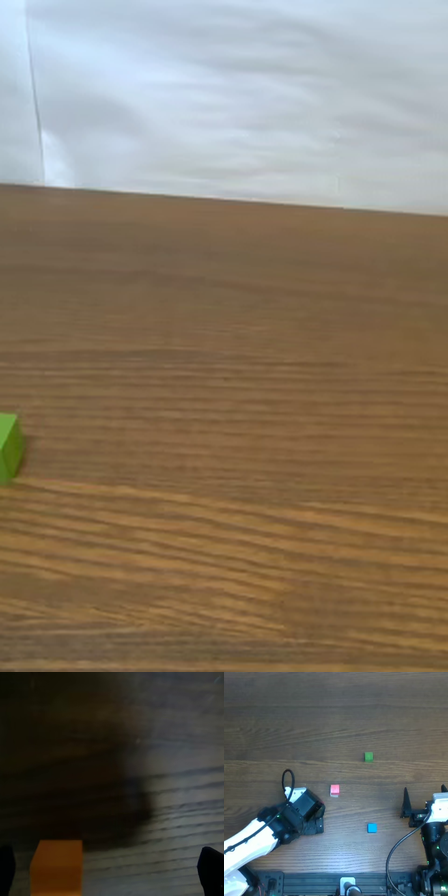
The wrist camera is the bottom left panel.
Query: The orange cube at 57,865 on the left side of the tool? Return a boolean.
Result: true
